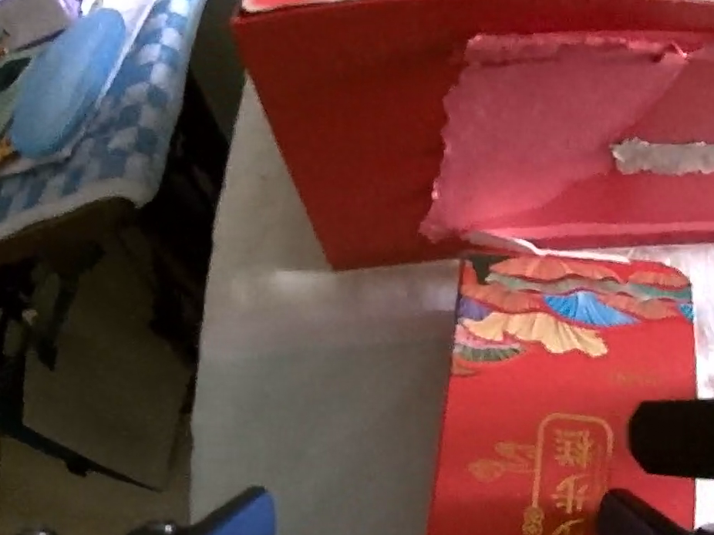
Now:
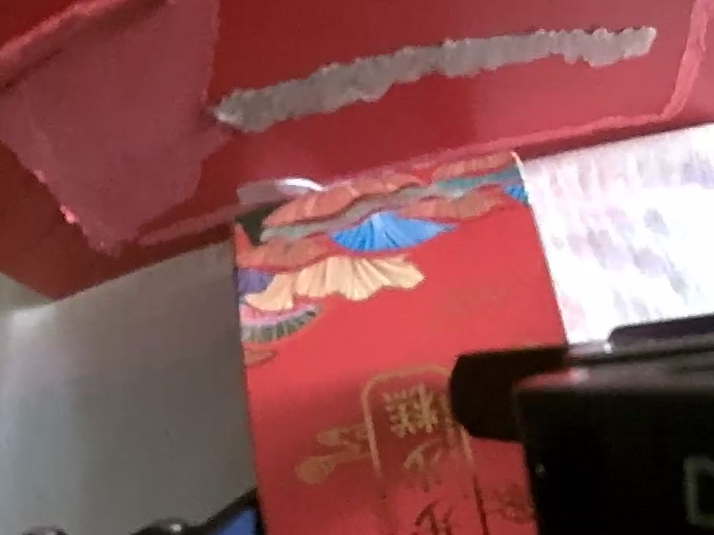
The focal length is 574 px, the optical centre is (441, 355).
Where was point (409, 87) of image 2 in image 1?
out of view
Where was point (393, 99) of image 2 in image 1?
out of view
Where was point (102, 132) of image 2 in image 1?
[519, 132]
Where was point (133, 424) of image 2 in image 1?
hidden
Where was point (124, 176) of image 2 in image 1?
[500, 175]
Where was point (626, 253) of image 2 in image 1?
out of view
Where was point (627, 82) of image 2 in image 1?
out of view
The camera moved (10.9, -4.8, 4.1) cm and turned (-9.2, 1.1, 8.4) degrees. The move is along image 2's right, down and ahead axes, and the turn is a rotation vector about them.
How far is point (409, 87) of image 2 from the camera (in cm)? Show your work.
Same point in image 1: out of view, so can't triangulate
Estimated depth: about 14.8 cm
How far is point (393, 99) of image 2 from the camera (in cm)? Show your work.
Same point in image 1: out of view, so can't triangulate
Estimated depth: about 15.2 cm
